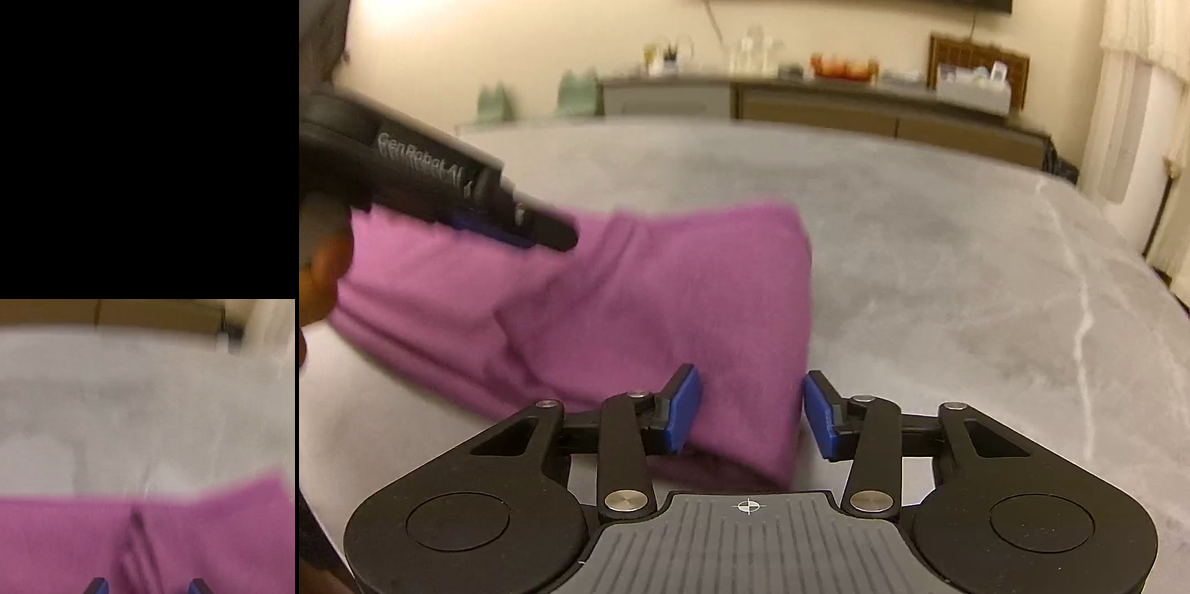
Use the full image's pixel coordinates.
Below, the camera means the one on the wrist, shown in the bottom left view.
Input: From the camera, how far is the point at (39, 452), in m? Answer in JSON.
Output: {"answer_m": 0.282}
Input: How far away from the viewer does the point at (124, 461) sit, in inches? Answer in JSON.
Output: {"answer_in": 11.6}
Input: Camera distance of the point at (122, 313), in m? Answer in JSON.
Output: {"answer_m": 1.366}
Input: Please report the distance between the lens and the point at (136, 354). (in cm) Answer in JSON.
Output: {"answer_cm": 51.3}
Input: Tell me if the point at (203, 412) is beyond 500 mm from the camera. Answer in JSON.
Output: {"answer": false}
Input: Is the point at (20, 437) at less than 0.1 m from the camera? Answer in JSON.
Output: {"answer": false}
